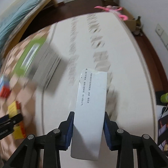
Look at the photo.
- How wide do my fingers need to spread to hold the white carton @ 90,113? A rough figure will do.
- about 3 centimeters
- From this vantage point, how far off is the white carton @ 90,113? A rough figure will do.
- about 9 centimeters
